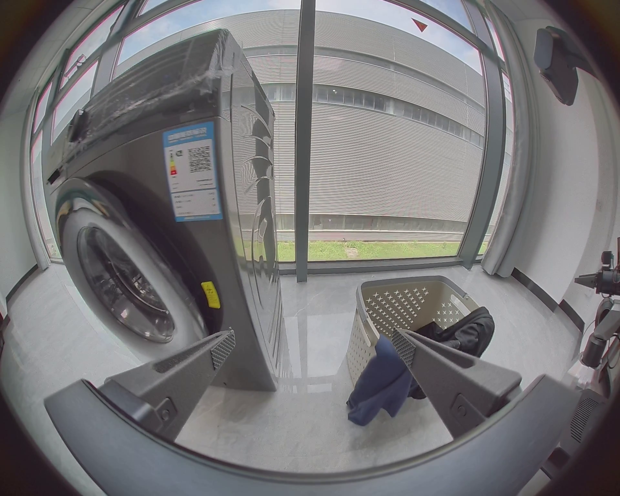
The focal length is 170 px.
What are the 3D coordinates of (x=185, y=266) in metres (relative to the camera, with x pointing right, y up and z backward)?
(-0.177, -0.027, -0.207)

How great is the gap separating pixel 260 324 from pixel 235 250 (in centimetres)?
18.8

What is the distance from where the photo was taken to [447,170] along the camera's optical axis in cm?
92.0

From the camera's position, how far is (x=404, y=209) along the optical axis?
1.039 m

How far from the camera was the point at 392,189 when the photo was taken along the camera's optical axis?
0.970m

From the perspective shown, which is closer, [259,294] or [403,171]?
[259,294]

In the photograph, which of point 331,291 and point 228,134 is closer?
point 228,134

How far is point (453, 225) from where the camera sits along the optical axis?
1134 mm

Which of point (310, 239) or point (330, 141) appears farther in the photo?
point (310, 239)

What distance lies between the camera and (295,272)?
1.084 meters

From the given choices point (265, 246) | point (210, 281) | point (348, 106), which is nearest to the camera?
point (210, 281)

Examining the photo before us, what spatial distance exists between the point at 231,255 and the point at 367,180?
3.113 feet

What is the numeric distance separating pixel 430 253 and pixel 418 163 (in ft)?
2.474

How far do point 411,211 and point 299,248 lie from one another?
2.698 ft

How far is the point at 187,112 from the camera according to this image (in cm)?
12.1

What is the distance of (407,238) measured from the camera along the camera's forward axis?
1147 millimetres

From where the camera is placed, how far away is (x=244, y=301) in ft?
0.807

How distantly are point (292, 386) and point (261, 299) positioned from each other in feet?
1.350

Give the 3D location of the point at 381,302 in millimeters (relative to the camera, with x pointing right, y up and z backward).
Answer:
(242, -185, -528)

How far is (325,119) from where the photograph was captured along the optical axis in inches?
29.98

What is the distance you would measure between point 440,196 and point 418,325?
961 millimetres

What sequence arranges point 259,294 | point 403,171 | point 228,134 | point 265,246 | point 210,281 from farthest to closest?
point 403,171 → point 265,246 → point 259,294 → point 210,281 → point 228,134

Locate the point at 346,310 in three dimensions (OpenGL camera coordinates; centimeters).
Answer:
(19.1, -32.5, -82.4)
